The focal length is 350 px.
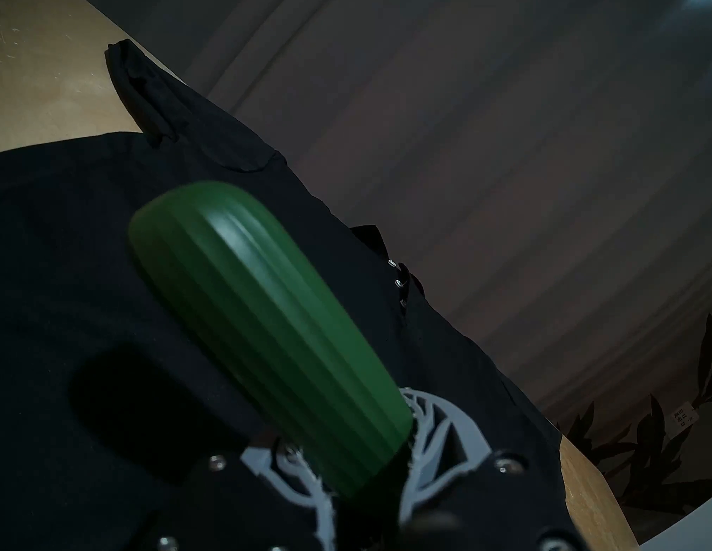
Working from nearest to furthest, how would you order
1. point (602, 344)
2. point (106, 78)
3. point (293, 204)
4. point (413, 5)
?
1. point (106, 78)
2. point (293, 204)
3. point (413, 5)
4. point (602, 344)

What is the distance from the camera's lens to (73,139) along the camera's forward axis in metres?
0.149

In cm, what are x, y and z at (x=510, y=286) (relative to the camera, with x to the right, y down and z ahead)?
(50.1, 3.0, 107.5)

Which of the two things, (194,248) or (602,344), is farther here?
(602,344)

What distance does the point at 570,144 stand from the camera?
2.996 feet

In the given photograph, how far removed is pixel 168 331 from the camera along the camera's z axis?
4.70 inches

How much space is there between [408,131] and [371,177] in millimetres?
158

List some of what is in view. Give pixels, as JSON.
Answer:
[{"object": "table", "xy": [14, 73]}]

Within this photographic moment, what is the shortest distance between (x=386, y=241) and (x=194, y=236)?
100.4 cm

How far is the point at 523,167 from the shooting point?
952 millimetres

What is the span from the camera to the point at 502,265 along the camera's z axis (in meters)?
1.061

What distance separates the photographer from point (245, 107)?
88.7cm

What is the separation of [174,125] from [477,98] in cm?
88.2

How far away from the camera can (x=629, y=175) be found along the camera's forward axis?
3.018 feet

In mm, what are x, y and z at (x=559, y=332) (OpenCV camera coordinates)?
(702, 192, 1111)

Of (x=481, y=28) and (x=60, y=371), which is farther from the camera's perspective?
(x=481, y=28)

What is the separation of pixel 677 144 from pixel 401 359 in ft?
4.027

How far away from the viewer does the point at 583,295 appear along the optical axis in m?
1.054
